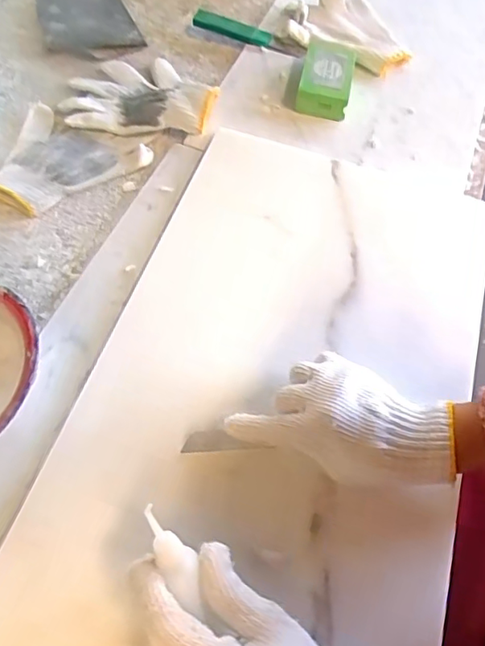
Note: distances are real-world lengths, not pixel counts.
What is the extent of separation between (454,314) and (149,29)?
550 mm

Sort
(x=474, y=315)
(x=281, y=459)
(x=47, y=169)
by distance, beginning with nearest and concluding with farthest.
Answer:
(x=281, y=459) < (x=474, y=315) < (x=47, y=169)

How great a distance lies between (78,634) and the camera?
1.212 ft

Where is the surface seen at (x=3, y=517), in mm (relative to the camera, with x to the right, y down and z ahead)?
(-174, 143, 417)

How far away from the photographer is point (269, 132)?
2.048 feet

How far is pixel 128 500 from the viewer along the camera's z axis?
1.337ft

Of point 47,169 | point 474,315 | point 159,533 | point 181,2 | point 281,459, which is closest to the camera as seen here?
point 159,533

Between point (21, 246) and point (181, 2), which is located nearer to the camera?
point (21, 246)

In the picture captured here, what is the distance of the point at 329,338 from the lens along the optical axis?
1.628ft

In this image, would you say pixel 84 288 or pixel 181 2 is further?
pixel 181 2

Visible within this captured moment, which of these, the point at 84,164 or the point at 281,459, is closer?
the point at 281,459

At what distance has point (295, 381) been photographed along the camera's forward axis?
16.65 inches

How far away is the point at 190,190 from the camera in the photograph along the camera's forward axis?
1.891 ft

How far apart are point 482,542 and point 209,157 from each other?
1.506 feet

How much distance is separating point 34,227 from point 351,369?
1.134ft

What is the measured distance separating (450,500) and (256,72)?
547 millimetres

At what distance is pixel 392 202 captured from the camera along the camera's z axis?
0.582 m

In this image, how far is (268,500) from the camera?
41.9 centimetres

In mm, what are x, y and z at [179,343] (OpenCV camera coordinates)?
(-53, 17, 475)

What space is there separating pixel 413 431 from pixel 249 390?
13.6 cm

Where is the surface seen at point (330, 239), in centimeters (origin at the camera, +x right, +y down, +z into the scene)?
(8.6, -8.1, 54.0)

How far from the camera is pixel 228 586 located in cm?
33.5

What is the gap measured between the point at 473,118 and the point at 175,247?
0.427m
